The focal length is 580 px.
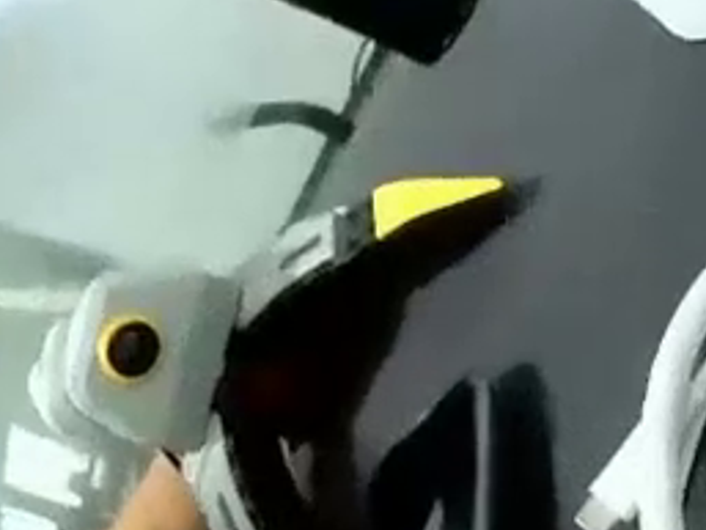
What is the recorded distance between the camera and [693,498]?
3.27 inches

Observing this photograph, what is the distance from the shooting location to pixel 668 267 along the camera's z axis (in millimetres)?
114

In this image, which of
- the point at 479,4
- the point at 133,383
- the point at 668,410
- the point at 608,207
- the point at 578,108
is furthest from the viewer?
the point at 479,4

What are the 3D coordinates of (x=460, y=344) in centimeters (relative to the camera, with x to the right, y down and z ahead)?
(3.5, 2.6, 18.6)

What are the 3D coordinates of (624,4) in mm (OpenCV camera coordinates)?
(90, -97, 175)

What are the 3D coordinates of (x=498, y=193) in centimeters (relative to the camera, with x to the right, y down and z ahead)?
(5.1, -2.7, 20.3)

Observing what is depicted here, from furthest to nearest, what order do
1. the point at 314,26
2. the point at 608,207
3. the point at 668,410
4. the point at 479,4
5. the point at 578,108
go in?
the point at 314,26, the point at 479,4, the point at 578,108, the point at 608,207, the point at 668,410

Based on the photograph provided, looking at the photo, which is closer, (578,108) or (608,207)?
(608,207)

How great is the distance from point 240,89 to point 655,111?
0.653 m

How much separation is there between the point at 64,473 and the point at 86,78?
1.934 ft

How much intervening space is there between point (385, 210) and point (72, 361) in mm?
131

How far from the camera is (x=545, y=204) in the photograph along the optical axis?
172mm

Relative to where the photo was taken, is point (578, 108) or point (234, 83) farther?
point (234, 83)

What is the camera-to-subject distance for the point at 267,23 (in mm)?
699

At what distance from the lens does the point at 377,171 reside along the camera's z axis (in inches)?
14.58

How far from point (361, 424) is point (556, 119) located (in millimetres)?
143

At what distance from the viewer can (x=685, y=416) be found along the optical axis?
82 millimetres

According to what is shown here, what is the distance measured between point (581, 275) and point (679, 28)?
0.076 m

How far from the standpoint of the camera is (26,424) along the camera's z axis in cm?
77.1

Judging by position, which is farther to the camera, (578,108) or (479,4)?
(479,4)

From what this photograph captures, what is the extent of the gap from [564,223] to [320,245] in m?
0.095

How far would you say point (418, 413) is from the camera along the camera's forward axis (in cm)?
19.1

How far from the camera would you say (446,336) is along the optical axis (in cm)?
19.7
